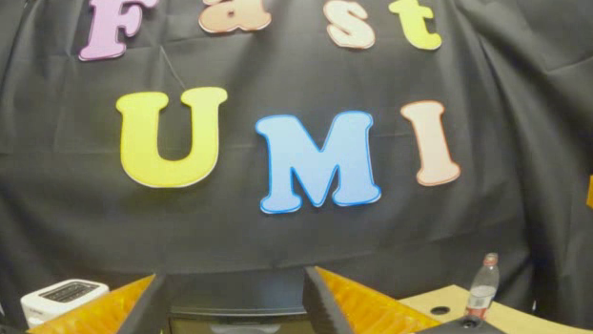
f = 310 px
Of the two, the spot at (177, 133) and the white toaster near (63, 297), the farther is the spot at (177, 133).
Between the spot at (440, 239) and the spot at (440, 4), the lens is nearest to the spot at (440, 239).
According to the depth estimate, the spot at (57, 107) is 77.6 cm from the camera.
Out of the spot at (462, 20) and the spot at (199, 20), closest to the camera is the spot at (199, 20).
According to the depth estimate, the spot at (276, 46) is 97.7 cm from the camera.
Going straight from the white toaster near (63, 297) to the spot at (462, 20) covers 185.3 cm.
